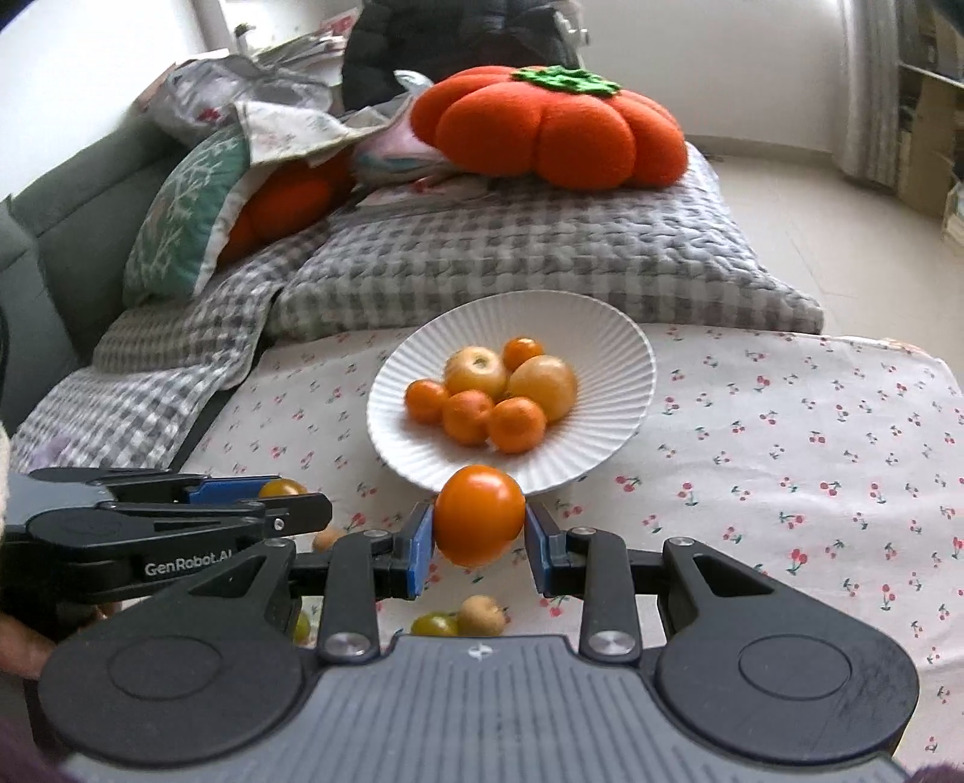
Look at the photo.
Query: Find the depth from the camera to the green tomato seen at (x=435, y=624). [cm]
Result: Somewhere near 22.7 centimeters.
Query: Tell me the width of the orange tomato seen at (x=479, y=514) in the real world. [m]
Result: Looks like 0.028 meters.
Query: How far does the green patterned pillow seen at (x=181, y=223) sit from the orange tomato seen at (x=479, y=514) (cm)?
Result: approx 62.4 centimeters
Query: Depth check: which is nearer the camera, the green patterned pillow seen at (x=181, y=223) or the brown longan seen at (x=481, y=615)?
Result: It's the brown longan.
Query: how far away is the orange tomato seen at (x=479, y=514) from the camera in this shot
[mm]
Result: Estimated at 134 millimeters.
